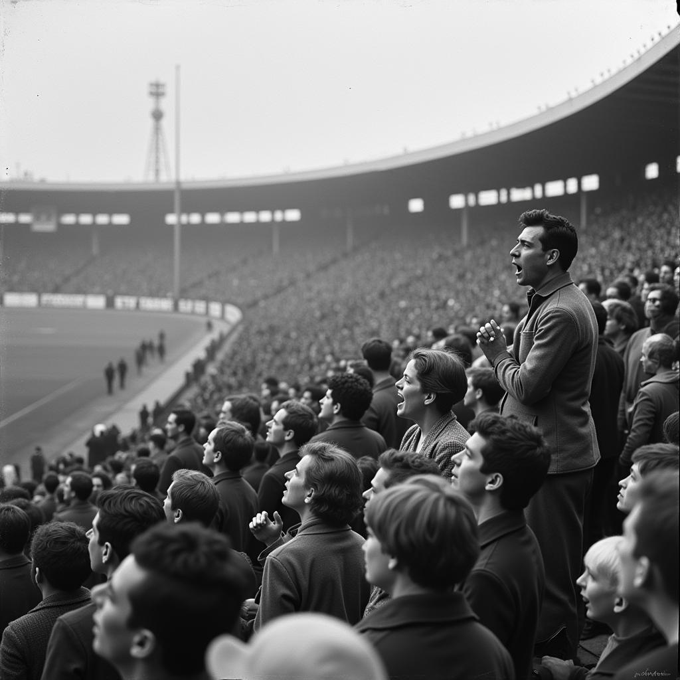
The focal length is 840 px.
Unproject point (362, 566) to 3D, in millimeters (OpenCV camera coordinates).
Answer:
(103, 1018, 3785)

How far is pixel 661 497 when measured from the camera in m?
2.06

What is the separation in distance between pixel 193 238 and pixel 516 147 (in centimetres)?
3299

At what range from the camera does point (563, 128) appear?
2931 cm

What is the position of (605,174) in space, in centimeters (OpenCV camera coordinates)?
(1094, -681, 3469)

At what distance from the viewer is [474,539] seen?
2521 mm

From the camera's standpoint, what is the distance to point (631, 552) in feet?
7.02

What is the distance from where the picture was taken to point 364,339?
93.7 feet

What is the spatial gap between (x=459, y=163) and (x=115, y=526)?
3631 cm

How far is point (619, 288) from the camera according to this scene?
30.5 feet

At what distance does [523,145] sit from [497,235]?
23.4ft

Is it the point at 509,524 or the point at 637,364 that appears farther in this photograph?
the point at 637,364

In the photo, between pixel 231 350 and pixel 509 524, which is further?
pixel 231 350

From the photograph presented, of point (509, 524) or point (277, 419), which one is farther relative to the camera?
point (277, 419)

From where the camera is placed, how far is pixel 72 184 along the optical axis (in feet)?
193

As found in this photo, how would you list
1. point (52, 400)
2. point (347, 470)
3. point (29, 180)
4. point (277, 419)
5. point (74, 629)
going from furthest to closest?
point (29, 180) → point (52, 400) → point (277, 419) → point (347, 470) → point (74, 629)

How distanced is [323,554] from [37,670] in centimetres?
128

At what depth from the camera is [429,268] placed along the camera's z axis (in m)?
40.1

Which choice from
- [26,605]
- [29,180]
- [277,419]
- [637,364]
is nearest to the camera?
[26,605]

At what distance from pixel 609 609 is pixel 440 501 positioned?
804 millimetres

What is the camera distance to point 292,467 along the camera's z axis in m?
5.59

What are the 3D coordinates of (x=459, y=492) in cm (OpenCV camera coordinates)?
(38, 48, 265)

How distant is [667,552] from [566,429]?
83.1 inches
